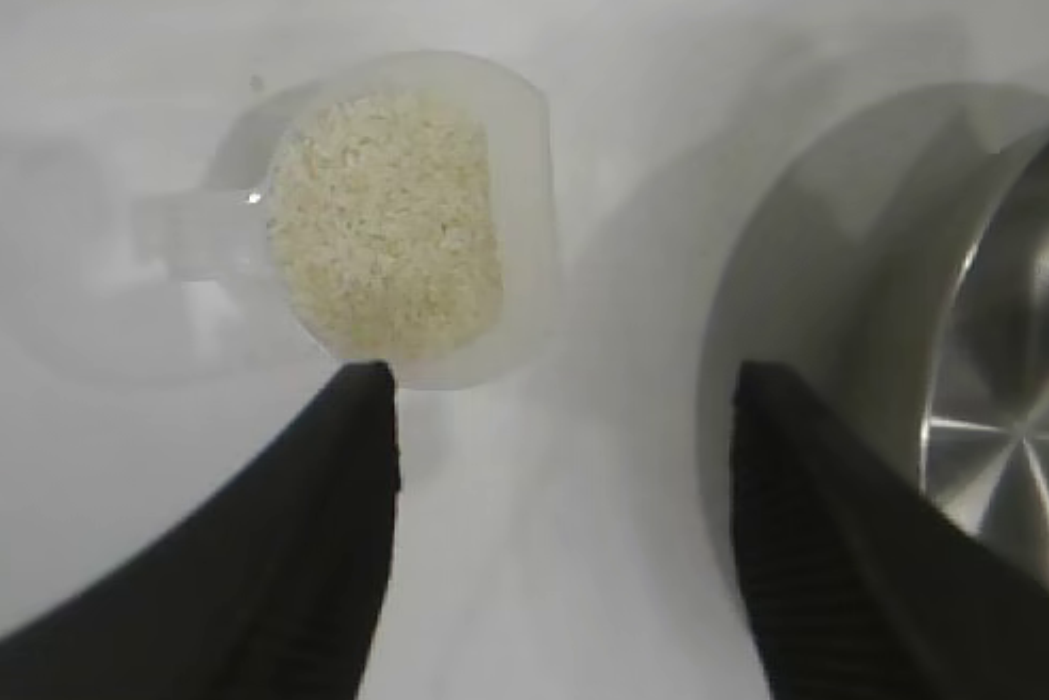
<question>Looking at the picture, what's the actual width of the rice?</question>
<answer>approximately 0.050 m</answer>
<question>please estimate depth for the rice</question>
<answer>approximately 0.242 m</answer>
